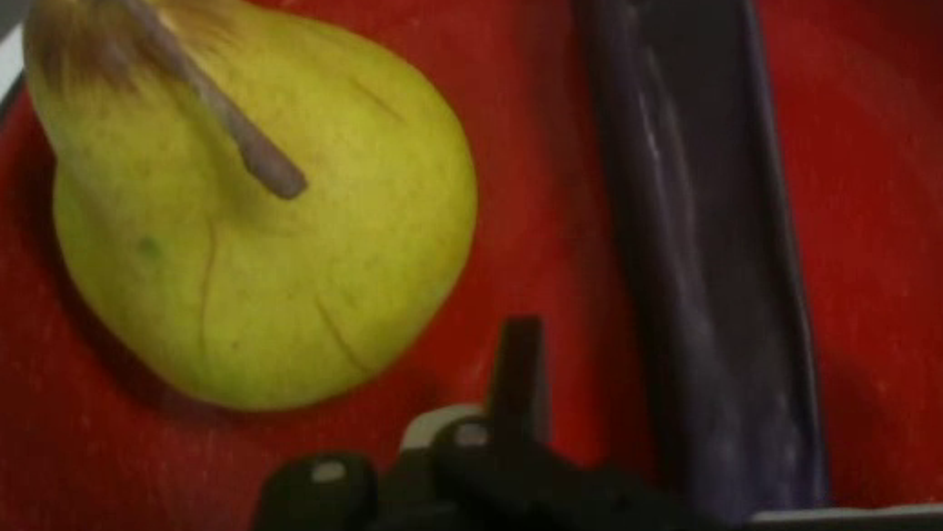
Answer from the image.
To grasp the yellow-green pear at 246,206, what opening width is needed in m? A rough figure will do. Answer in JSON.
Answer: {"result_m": 0.07}
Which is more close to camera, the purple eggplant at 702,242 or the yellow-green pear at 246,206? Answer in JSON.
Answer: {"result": "yellow-green pear"}
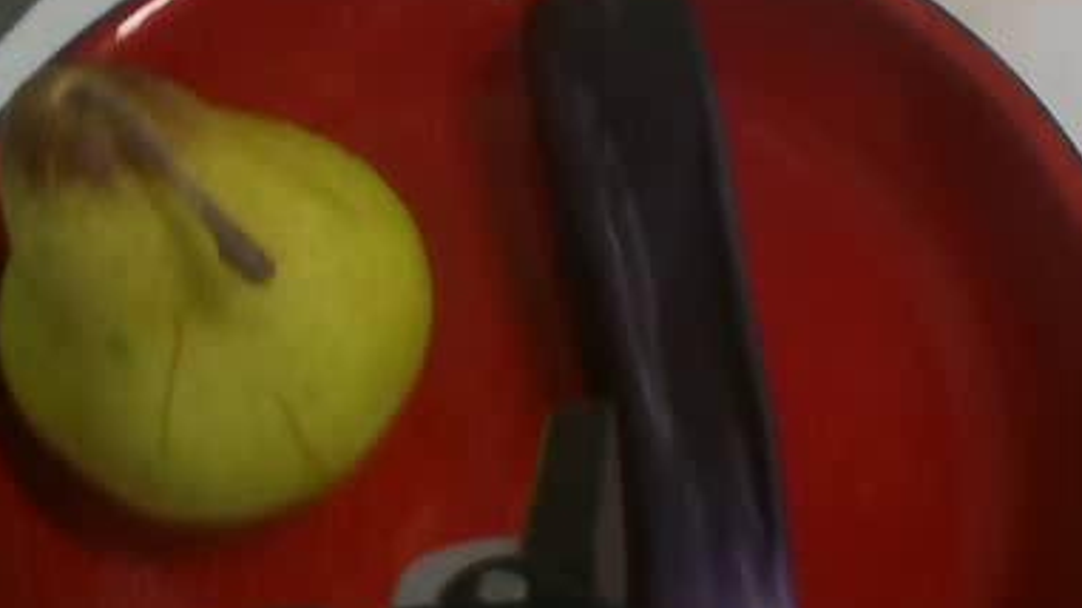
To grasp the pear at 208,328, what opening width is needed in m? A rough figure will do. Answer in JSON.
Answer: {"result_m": 0.07}
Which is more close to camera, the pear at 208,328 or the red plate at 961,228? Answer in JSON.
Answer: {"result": "pear"}
